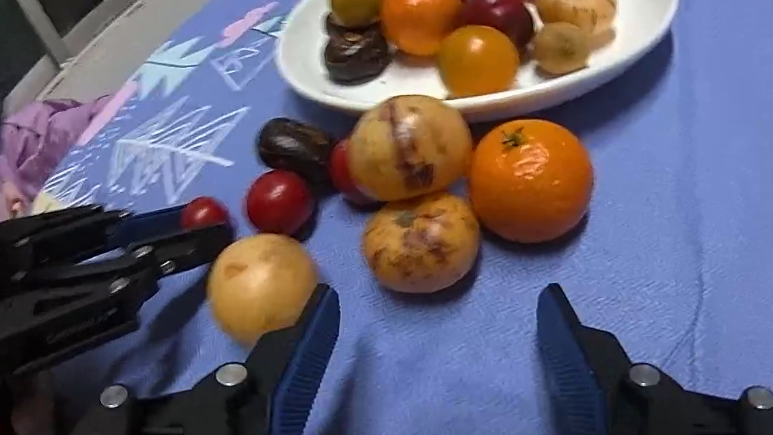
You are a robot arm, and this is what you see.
Prompt: How far should the jaws open to grab the orange? Answer in inches.
Response: Approx. 1.7 in

Prompt: Width across the striped yellow fruit, please. Answer in inches.
Response: Approx. 1.5 in

Prompt: Say the depth of the striped yellow fruit. Answer in inches.
Response: Approx. 5.2 in

